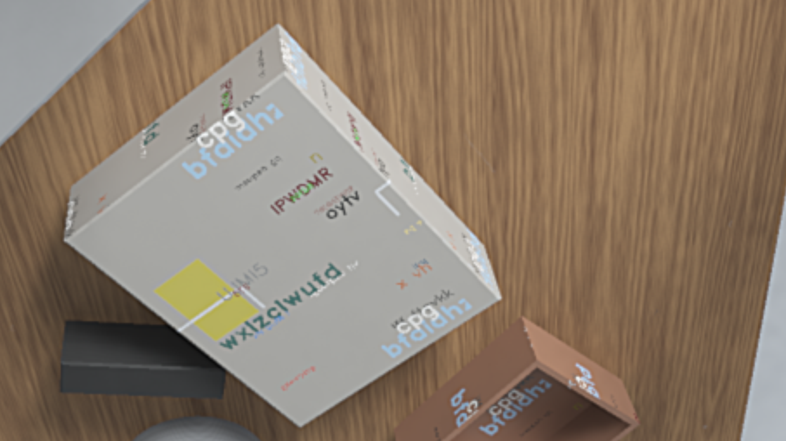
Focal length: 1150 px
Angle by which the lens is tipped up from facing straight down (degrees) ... 37
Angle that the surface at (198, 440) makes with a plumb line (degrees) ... 0
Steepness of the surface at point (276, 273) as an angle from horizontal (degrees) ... 0
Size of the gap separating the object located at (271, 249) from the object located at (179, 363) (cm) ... 0.4
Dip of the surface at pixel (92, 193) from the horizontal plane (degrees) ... 90
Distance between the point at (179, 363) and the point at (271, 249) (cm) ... 6.8
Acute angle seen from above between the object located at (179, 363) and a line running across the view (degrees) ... 11
